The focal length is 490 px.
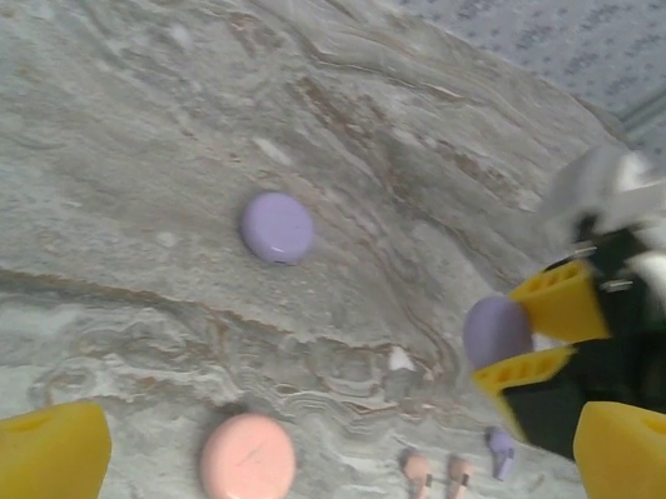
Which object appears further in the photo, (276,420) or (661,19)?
(661,19)

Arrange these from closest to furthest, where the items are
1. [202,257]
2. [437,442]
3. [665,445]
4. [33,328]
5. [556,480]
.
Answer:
[665,445], [33,328], [202,257], [437,442], [556,480]

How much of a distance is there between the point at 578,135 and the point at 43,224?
0.686 metres

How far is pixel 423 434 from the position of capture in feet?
1.101

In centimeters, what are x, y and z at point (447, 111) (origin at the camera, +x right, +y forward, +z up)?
(12.4, 52.9, 14.9)

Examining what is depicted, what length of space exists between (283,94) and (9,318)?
259 mm

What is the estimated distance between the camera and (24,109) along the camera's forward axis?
0.279 meters

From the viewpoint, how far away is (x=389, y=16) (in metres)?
0.549

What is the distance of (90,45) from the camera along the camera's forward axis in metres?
0.321

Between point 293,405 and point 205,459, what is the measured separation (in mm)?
66

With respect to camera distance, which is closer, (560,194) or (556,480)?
(560,194)

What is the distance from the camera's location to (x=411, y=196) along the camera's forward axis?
0.435 meters

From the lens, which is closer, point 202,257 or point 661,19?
point 202,257

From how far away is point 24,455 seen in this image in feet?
0.233

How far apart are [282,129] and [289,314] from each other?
0.497 feet

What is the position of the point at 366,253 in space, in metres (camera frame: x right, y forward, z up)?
(0.025, 0.377, -0.003)

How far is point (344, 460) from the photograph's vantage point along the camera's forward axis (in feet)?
0.972

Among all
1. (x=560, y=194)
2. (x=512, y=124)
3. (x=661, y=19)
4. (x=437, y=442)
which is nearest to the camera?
(x=560, y=194)

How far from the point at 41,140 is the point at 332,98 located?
238mm

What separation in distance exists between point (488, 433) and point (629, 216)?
9.93 inches

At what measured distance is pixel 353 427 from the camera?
309mm

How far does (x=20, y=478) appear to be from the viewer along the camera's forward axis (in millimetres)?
69

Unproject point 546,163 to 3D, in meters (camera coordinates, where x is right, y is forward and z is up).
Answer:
(0.265, 0.606, 0.107)
